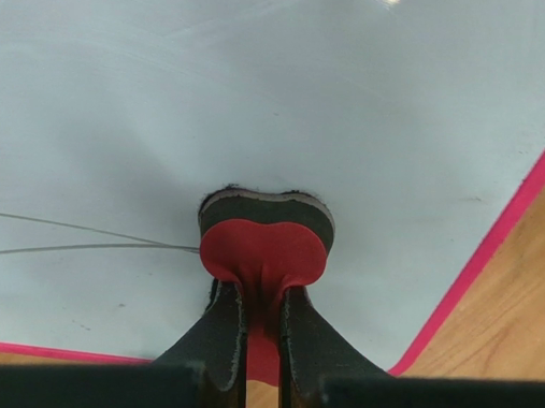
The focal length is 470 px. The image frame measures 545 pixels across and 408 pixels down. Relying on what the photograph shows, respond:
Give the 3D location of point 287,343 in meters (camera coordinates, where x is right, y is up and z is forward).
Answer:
(0.003, -0.027, 0.090)

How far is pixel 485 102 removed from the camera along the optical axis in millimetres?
126

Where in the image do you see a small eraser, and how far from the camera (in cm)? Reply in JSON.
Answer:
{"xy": [266, 239], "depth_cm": 11.7}

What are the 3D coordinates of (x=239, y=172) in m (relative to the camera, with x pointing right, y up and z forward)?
(-0.009, 0.009, 0.129)

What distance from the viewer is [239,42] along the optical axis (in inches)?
4.32

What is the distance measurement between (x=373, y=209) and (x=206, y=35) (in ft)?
0.226

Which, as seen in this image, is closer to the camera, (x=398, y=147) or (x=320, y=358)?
(x=320, y=358)

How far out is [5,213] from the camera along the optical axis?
0.141 metres

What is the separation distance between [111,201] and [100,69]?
4.1 cm

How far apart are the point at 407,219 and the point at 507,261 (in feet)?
0.357

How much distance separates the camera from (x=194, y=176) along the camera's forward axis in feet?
0.431

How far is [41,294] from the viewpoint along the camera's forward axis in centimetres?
16.1

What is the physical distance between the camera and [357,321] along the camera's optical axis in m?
0.171

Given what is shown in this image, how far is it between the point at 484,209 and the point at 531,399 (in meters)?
0.119

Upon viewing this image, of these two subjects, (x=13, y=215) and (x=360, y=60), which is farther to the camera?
(x=13, y=215)

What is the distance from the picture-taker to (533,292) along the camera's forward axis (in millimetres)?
221

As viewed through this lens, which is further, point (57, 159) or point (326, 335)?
point (57, 159)

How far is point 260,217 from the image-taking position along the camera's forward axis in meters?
0.118
